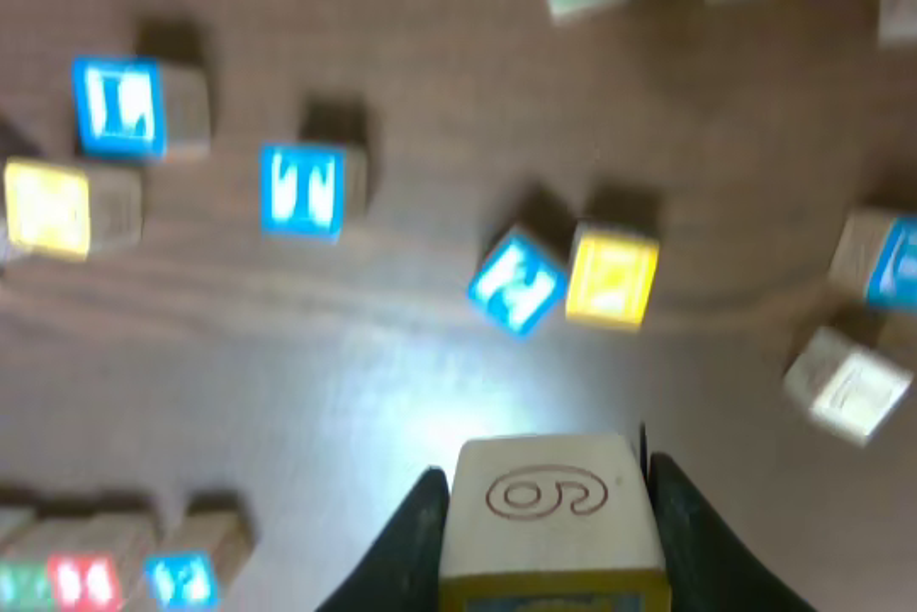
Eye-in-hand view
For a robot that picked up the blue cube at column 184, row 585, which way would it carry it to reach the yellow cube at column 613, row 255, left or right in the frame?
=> right
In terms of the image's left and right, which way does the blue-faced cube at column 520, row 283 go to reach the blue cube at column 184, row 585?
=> left
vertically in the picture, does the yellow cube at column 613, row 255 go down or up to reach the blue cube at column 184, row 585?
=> down
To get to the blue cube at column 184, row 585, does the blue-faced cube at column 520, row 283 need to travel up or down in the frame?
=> down
